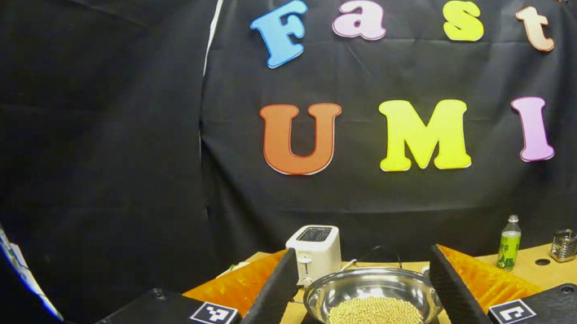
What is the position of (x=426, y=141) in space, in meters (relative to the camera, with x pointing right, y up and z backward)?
(0.486, 0.079, -0.827)

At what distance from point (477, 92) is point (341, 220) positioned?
2.505 feet

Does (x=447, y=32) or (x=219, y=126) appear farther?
(x=219, y=126)

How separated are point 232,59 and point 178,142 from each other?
1.570 feet

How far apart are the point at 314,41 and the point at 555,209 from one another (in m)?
1.246

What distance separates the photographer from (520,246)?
64.7cm

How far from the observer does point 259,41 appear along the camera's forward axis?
1042 millimetres

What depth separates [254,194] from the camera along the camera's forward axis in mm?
1054

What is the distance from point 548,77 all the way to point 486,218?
2.389 ft

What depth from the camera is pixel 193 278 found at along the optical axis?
972 mm

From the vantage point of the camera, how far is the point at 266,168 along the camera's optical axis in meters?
1.034

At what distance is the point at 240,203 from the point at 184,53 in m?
0.747

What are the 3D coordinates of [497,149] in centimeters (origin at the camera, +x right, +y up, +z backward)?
(74.4, 3.6, -71.8)

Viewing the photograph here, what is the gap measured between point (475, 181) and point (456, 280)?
0.894 m

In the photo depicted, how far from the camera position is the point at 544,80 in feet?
2.003

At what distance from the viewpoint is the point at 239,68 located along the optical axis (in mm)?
1080

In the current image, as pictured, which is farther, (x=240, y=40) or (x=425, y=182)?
(x=240, y=40)

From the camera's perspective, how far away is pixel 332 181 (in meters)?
0.948

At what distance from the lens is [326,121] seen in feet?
3.140

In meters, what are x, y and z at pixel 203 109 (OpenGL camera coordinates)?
(-0.401, 0.255, -1.133)
